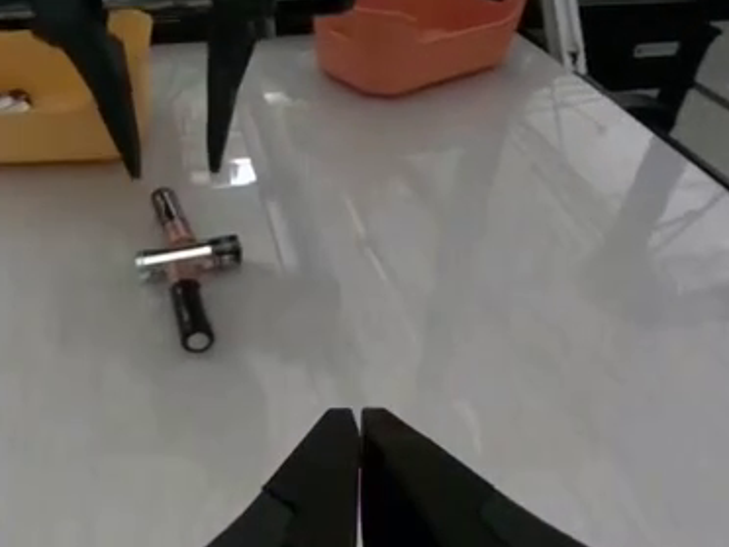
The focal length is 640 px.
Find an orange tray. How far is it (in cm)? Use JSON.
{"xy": [410, 36], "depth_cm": 41.6}
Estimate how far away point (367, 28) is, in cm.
41.5
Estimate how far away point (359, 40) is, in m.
0.42
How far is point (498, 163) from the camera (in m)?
0.39
